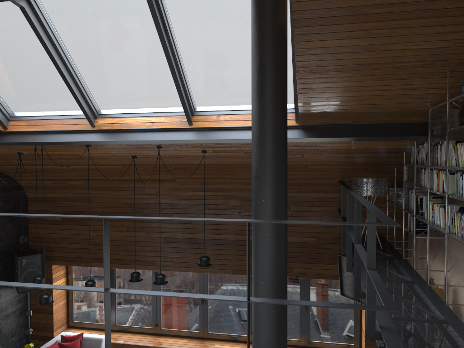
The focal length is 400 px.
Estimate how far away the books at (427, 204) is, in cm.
451.1
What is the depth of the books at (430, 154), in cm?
448.0
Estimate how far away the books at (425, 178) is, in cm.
443.9
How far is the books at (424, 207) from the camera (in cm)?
463.6
